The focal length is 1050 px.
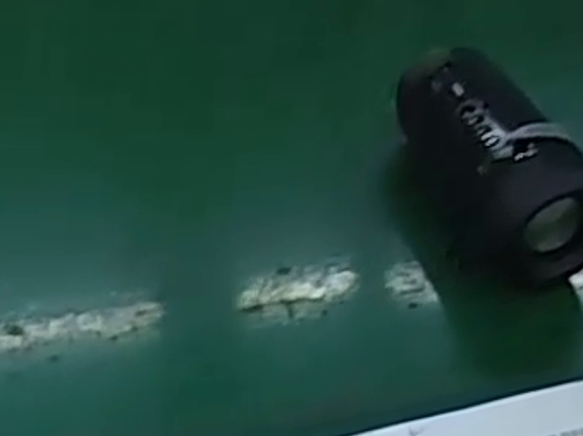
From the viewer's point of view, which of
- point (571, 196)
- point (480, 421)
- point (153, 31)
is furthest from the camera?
point (153, 31)

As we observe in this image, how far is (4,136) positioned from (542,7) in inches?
19.67

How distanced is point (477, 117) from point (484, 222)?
0.056 metres

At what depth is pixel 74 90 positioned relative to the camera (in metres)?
0.865

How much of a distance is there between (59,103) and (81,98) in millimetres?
18

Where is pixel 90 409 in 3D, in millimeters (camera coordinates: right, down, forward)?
(-93, 89, 492)

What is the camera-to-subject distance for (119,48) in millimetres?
864

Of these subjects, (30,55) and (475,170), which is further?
(30,55)

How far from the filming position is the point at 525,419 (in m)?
0.445

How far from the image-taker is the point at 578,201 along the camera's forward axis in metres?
0.522

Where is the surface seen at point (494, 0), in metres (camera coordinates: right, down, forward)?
(0.195, -0.209, 1.006)

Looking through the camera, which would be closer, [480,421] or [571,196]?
[480,421]

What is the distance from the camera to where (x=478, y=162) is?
0.536 m

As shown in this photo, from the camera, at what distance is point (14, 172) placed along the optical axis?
0.869 m

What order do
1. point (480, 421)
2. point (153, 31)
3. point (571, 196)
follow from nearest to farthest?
point (480, 421)
point (571, 196)
point (153, 31)

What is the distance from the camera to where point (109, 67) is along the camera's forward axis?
865 millimetres

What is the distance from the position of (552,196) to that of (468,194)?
0.054 metres

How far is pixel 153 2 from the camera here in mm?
862

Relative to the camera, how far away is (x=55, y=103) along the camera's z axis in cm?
86.6

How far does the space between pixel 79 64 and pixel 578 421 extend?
1.827ft

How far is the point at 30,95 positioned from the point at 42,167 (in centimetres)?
5.8

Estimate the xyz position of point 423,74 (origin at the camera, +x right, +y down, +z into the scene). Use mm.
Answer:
(74, -80, 588)
